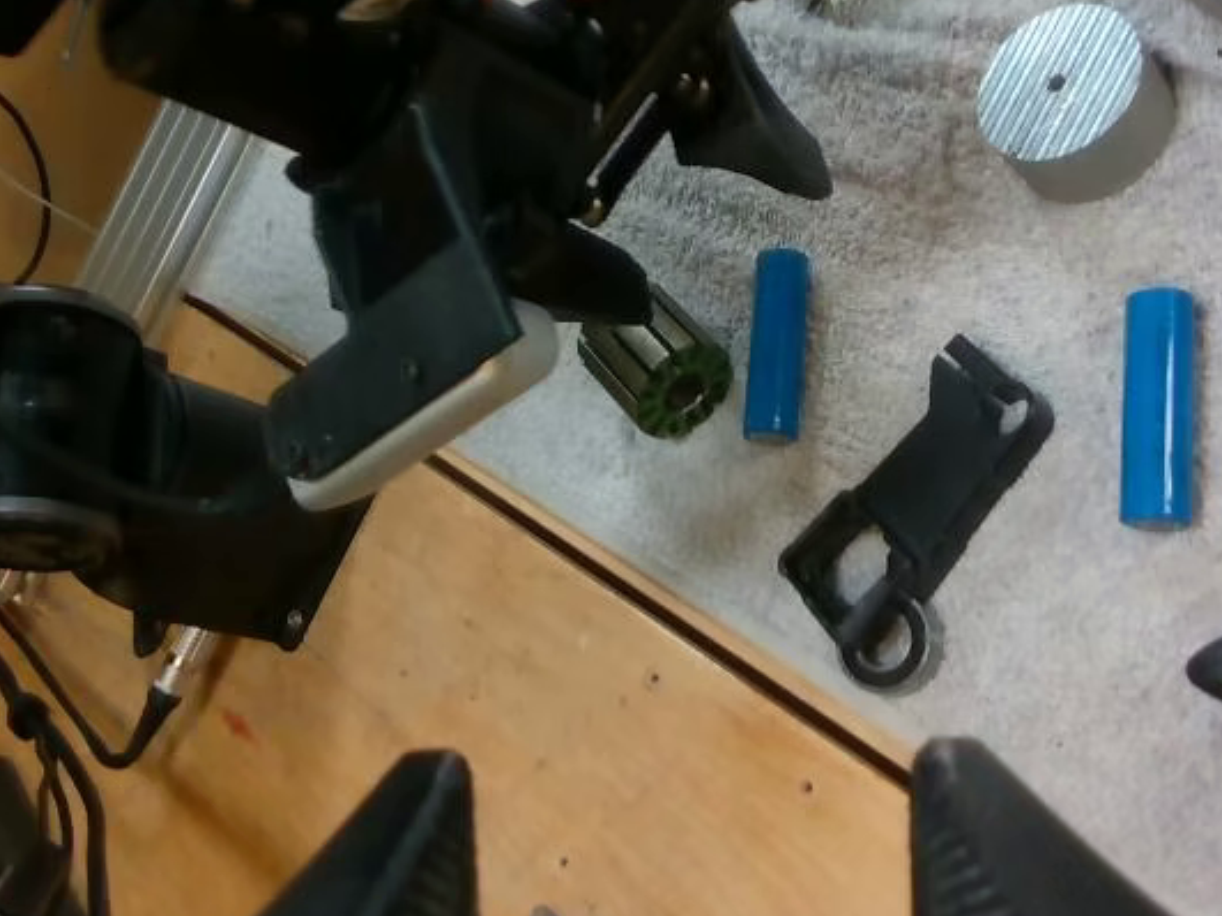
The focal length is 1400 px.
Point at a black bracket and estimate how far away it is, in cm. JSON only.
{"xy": [917, 514], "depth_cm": 41.4}
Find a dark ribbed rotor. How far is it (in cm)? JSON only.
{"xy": [654, 376], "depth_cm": 46.7}
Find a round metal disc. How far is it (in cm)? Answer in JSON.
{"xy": [1075, 86], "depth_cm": 40.4}
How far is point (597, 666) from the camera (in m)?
0.491
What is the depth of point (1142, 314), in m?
0.387
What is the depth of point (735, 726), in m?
0.449
